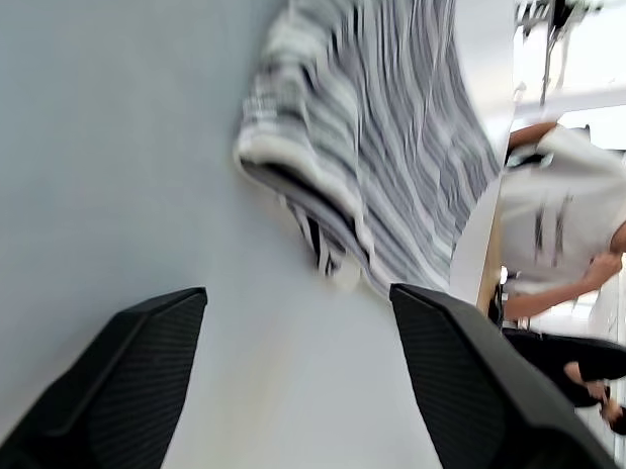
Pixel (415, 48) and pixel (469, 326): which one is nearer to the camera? pixel (469, 326)
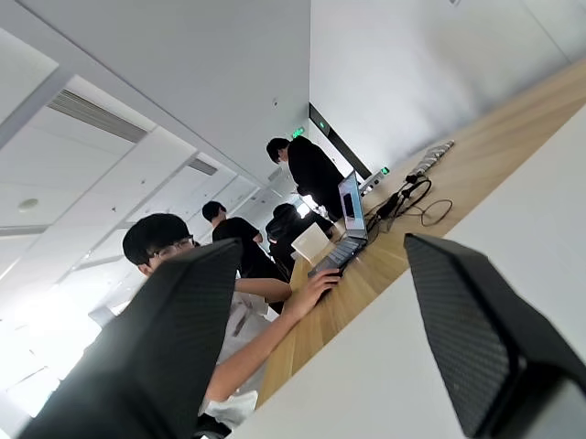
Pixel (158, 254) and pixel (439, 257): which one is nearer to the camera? pixel (439, 257)
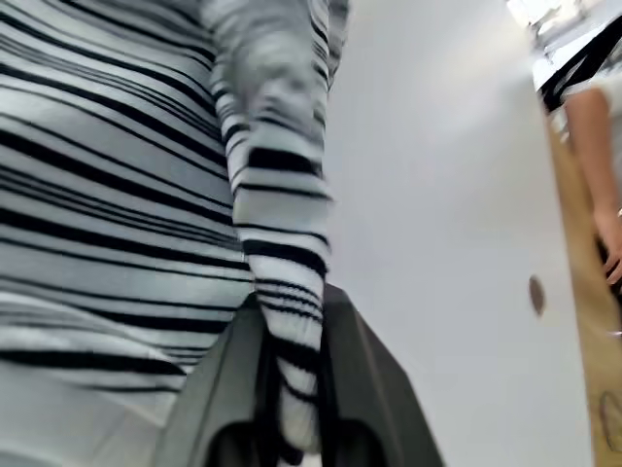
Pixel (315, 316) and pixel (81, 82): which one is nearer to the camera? pixel (315, 316)
